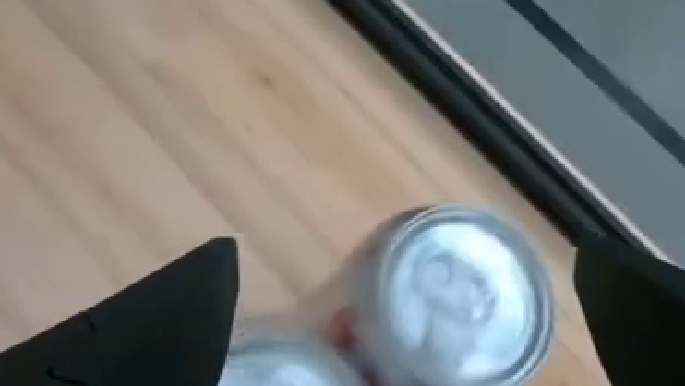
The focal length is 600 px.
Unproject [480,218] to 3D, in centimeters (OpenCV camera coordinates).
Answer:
(4.2, 0.8, 18.2)

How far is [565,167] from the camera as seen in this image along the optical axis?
32.5 centimetres

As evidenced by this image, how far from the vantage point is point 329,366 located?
15.7 centimetres

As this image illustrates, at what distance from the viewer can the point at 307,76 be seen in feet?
1.068

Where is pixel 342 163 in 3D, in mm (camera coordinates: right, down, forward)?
(0, -16, 312)

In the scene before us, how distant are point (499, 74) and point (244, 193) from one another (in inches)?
48.84

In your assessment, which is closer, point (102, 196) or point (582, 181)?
point (102, 196)

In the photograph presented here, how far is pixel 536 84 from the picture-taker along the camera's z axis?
144.0 centimetres

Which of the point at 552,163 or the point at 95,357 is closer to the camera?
the point at 95,357

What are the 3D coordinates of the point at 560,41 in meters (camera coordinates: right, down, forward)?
(0.566, -0.393, 1.514)

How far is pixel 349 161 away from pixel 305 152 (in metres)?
0.024

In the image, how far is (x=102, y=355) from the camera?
6.5 cm

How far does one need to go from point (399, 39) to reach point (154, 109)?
0.447 feet

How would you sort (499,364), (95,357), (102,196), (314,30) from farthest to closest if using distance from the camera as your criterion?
1. (314,30)
2. (102,196)
3. (499,364)
4. (95,357)

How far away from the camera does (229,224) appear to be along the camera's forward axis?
0.286 m

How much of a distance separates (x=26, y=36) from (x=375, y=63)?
0.182 metres

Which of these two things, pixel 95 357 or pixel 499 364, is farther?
pixel 499 364

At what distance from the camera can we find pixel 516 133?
327 mm

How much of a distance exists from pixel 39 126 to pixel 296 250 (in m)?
0.134

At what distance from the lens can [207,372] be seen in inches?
3.66

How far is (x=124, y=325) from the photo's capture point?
7.2 cm

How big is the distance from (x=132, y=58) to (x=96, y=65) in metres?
0.017

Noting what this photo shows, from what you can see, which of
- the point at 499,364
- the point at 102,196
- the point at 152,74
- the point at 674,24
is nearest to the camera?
the point at 499,364
